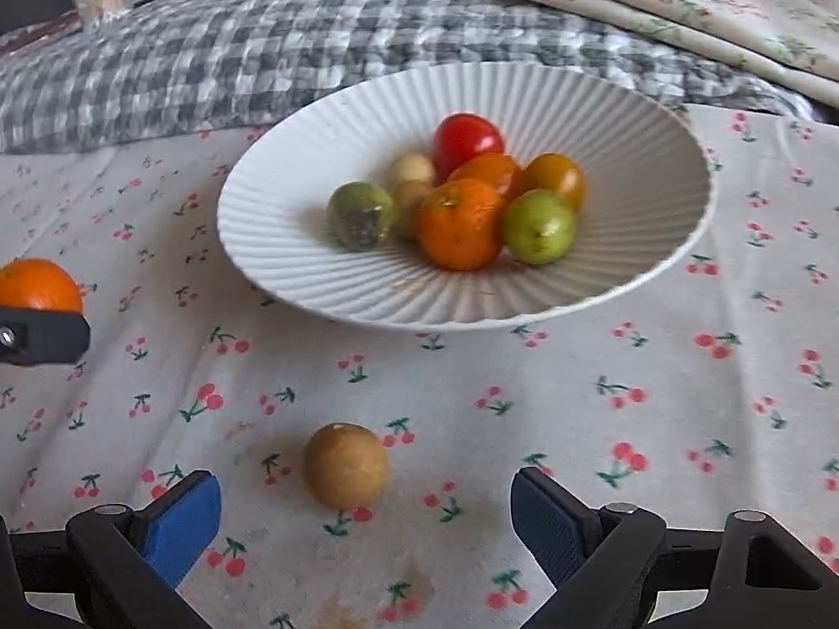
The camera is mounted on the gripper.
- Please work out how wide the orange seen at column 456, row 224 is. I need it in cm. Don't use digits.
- Three centimetres
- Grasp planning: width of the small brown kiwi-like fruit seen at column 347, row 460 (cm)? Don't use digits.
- Three centimetres
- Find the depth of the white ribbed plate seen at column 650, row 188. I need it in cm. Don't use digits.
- Twenty-three centimetres
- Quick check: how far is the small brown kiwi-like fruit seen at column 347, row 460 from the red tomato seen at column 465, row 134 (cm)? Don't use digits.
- Seventeen centimetres
